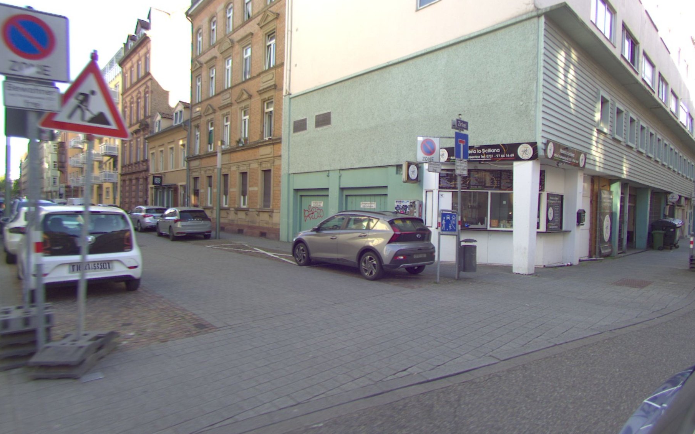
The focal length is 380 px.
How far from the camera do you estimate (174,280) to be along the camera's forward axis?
783 centimetres

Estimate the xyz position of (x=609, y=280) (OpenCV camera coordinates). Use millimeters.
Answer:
(6075, 1427, 8856)

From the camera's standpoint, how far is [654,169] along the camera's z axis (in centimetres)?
1793

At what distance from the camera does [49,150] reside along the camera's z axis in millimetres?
78805

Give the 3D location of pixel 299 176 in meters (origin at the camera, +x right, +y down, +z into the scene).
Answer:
(-2.14, -1.71, 16.79)

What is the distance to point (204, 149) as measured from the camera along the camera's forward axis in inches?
955

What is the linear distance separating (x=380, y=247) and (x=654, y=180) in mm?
17110

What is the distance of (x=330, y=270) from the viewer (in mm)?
9363

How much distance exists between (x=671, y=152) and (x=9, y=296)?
27.8 metres

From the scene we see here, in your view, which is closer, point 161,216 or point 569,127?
point 569,127

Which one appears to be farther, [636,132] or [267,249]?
[636,132]

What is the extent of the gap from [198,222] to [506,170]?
12.9m

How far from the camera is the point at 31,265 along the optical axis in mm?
5733

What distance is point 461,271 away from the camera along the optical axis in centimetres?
972

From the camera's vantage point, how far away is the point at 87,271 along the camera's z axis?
6.12 meters

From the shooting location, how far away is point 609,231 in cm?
1451

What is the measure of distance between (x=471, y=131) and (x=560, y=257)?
4.88 m

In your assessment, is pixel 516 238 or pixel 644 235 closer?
pixel 516 238

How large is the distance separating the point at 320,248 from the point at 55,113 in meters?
6.58

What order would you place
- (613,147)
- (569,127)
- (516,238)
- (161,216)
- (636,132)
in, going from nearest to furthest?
1. (516,238)
2. (569,127)
3. (613,147)
4. (636,132)
5. (161,216)

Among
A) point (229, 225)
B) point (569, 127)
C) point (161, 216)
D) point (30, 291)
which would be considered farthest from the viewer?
point (229, 225)

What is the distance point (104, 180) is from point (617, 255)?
148ft

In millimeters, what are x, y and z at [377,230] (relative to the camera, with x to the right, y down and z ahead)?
(656, 288, 8370)
